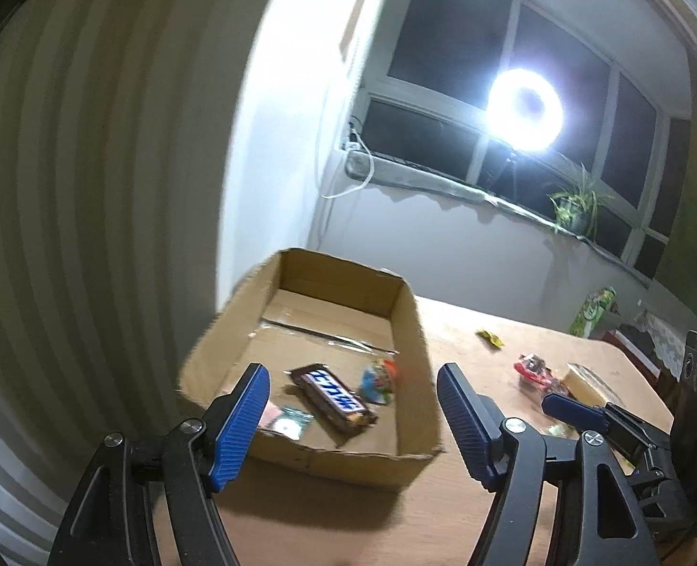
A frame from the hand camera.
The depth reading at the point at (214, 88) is 14 cm.
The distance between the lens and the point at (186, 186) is 17 cm.
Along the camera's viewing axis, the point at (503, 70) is 117 cm out.
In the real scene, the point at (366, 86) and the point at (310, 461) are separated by 161 cm, point to point.
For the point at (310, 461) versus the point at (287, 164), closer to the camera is the point at (310, 461).
